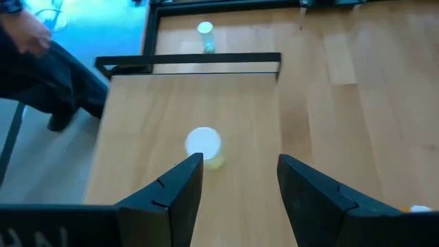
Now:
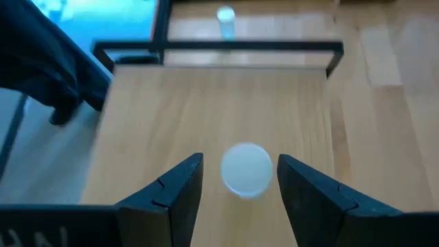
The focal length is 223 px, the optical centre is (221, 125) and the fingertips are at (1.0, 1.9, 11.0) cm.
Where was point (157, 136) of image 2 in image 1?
[146, 132]
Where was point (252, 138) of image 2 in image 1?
[221, 130]
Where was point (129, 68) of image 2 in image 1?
[124, 77]
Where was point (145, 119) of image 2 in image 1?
[138, 118]
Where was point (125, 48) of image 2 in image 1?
[120, 60]
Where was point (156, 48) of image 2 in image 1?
[145, 60]
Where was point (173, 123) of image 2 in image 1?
[160, 121]
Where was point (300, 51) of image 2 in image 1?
[254, 60]
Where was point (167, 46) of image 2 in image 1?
[155, 60]
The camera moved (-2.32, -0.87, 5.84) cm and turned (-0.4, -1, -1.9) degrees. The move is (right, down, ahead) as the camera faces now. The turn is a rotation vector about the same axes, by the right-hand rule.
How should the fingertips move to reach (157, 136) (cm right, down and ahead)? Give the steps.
In image 1: (146, 132)
Lens distortion: small, but the shift is too small to rely on once the turn is undone
Depth ≈ 19.5 cm
Right of the camera = (x − centre x) × depth ÷ focal length = (157 − 221) × 19.5 ÷ 223 = -5.6 cm
Down from the camera = (y − centre y) × depth ÷ focal length = (136 − 125) × 19.5 ÷ 223 = 1.0 cm
Offset = (right, down, depth) − fingertips = (-5.6, 1.0, 19.5) − (1.0, 1.9, 11.0) = (-6.6, -0.9, 8.5) cm
If I closed now, would that point be between the fingertips? no
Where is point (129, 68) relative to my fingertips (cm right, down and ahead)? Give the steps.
In image 1: (124, 77)
Lens distortion: small
With the camera's turn undone = (124, 77) rotated by (0.4, 1, 1.9) degrees = (130, 73)
Disparity in y = 73 − 68 = 5 px, too small to triangulate
Depth ≈ 22.3 cm
Right of the camera = (x − centre x) × depth ÷ focal length = (129 − 221) × 22.3 ÷ 223 = -9.2 cm
Down from the camera = (y − centre y) × depth ÷ focal length = (68 − 125) × 22.3 ÷ 223 = -5.7 cm
Offset = (right, down, depth) − fingertips = (-9.2, -5.7, 22.3) − (1.0, 1.9, 11.0) = (-10.2, -7.6, 11.3) cm
If I closed now, would that point be between the fingertips? no
